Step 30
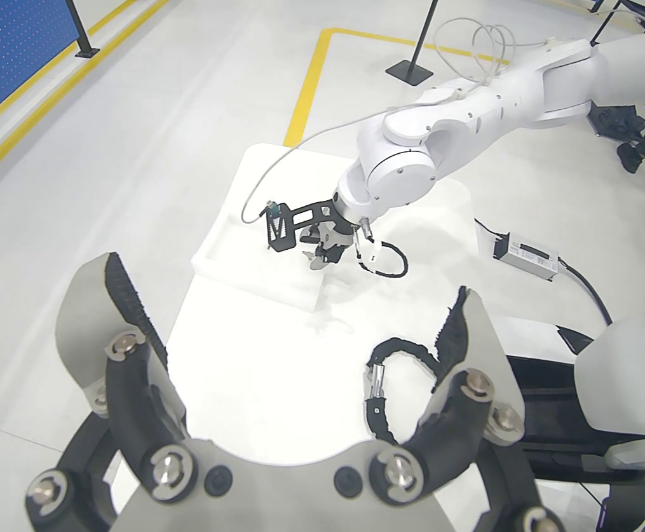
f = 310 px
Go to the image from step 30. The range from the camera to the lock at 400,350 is 1.9ft.
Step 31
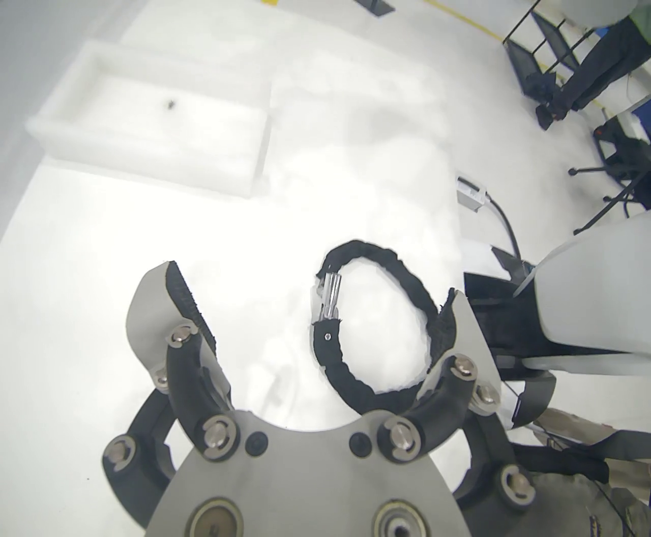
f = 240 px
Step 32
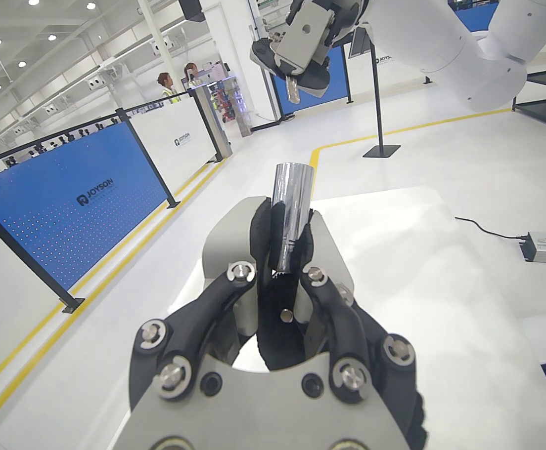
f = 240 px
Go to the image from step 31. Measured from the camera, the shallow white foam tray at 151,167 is 0.9ft away.
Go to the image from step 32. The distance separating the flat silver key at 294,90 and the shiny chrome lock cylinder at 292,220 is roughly 0.3ft.
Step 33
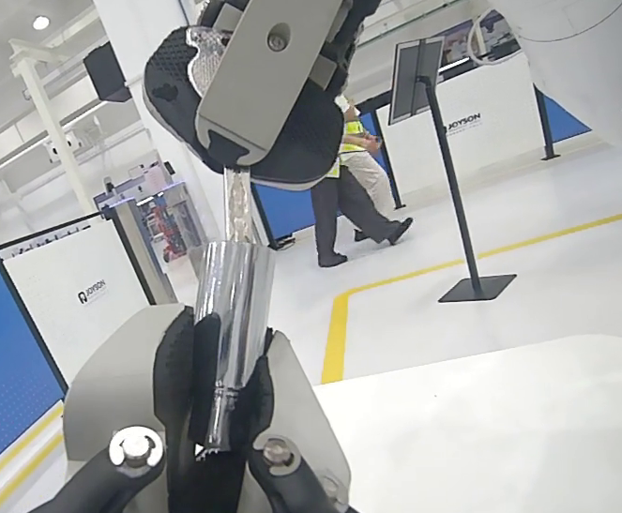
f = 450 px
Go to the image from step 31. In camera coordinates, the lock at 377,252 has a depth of 1.1ft.
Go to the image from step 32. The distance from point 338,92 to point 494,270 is 15.1ft.
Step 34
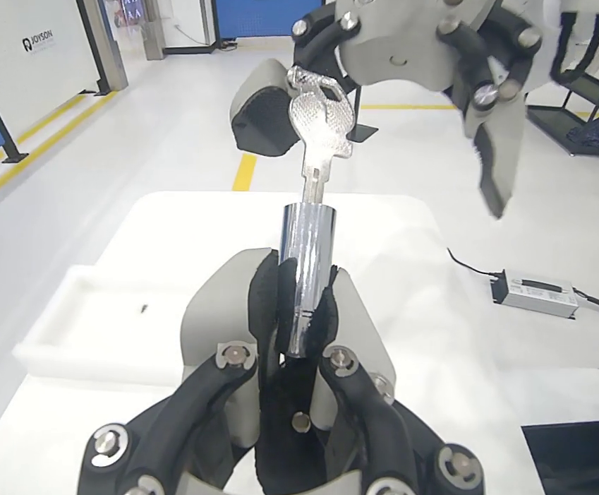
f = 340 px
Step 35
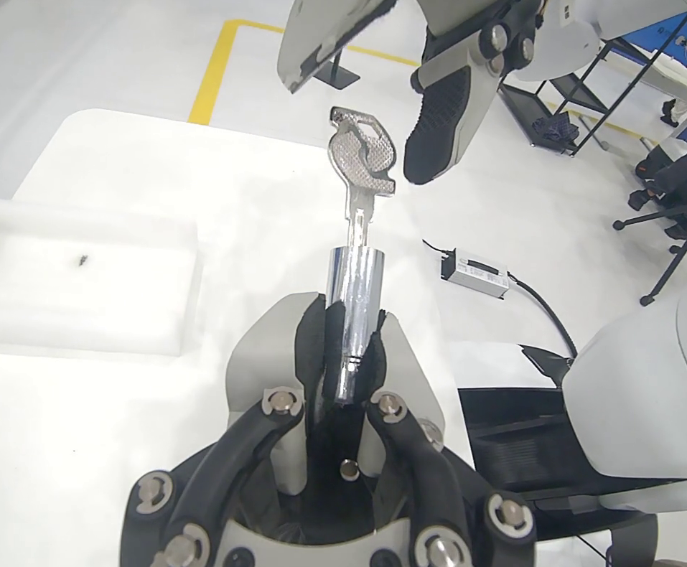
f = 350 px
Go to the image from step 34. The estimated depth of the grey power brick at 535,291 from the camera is 4.2ft.
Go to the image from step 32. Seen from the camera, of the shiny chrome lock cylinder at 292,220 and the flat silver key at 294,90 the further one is the flat silver key.
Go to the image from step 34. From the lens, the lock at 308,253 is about 0.4ft away.
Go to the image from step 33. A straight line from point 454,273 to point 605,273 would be 2.5ft long.
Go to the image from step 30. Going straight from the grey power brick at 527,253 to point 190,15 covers 10.5ft.
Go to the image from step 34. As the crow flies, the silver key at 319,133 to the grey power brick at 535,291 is 4.8ft.
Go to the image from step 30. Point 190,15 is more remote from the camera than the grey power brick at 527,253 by 3.3ft.
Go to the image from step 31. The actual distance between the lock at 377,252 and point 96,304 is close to 1.1ft.
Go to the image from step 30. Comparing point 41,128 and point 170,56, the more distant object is point 170,56.
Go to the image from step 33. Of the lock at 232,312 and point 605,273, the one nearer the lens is the lock at 232,312.
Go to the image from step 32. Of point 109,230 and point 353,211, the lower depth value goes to point 353,211.
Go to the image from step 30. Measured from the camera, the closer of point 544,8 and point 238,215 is point 238,215.
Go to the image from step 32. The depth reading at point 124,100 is 15.4ft.
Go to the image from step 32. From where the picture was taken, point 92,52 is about 14.3ft away.
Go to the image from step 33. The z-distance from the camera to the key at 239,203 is 0.4ft.
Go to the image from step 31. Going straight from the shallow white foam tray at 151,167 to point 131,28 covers 1.0ft.
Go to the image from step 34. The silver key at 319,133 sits 0.4ft from the camera.
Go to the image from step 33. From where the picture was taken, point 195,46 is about 0.4ft away.
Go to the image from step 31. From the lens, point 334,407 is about 0.9ft away.
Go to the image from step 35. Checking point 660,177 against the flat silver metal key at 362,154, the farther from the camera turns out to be point 660,177.
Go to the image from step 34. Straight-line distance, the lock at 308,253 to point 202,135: 8.7ft.
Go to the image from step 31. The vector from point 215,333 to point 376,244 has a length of 0.7ft.
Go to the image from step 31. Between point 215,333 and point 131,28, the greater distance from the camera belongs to point 131,28.
